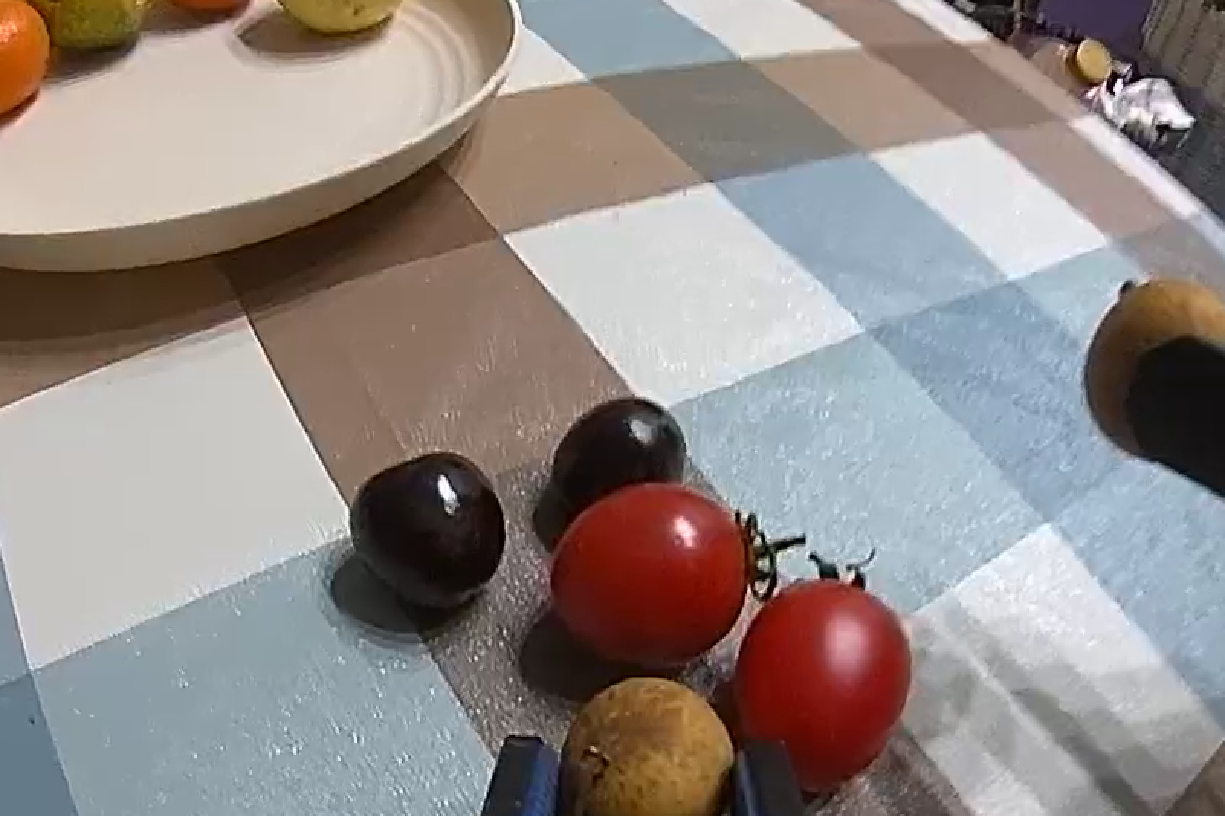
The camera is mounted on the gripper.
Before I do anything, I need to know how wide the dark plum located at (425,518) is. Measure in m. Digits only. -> 0.029
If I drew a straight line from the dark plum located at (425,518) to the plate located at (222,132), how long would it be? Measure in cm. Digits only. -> 18.0
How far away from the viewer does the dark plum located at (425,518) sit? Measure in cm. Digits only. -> 17.1
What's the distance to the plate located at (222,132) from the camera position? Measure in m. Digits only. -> 0.261
